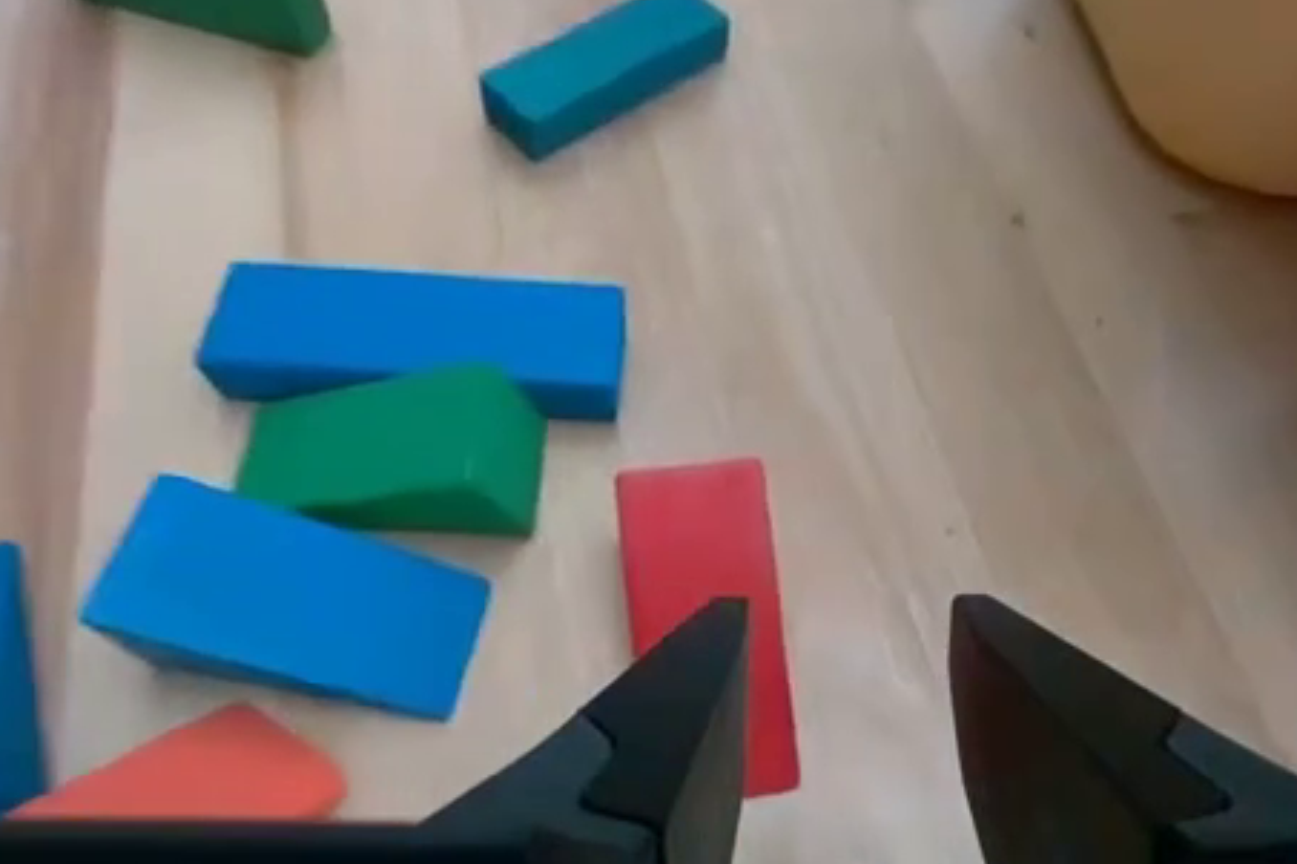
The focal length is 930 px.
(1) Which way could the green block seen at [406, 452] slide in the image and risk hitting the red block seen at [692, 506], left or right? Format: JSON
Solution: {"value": "right"}
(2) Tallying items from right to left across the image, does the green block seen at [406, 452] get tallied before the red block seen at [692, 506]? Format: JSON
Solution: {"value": "no"}
